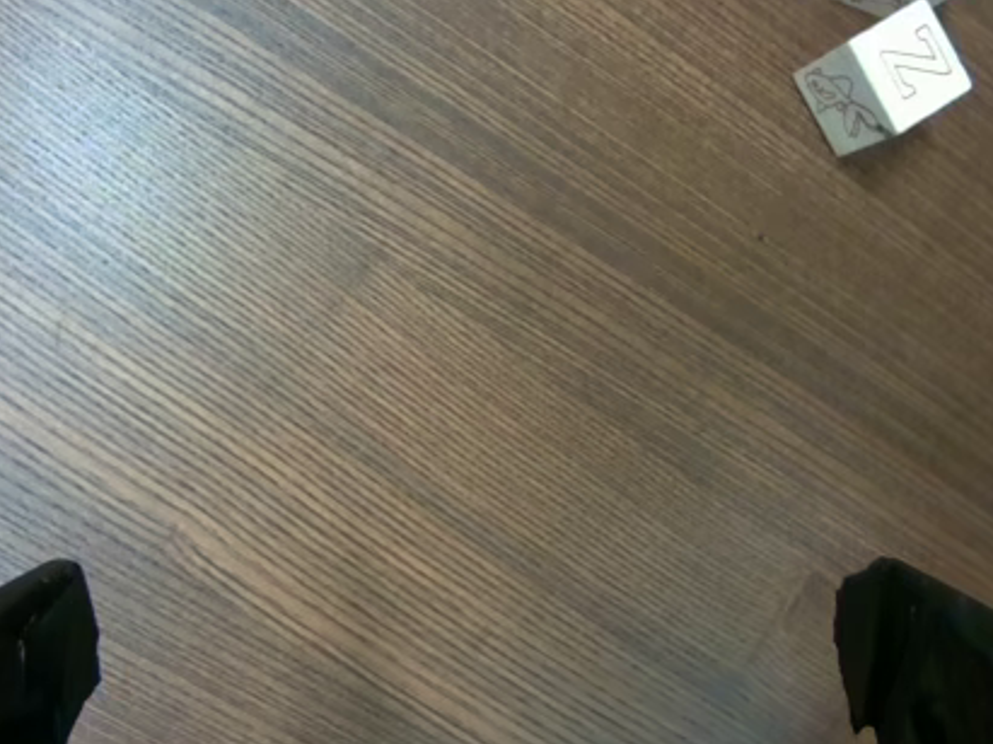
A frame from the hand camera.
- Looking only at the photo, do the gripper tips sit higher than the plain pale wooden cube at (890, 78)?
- No.
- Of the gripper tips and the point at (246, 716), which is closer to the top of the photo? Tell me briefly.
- The gripper tips are nearer the top of the photo than the point at (246, 716).
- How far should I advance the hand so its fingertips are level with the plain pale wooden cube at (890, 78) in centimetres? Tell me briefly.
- Something like 16.2cm.
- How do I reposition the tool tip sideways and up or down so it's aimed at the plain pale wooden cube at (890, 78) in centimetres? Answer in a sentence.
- Go 11.8cm right and 3.7cm up.
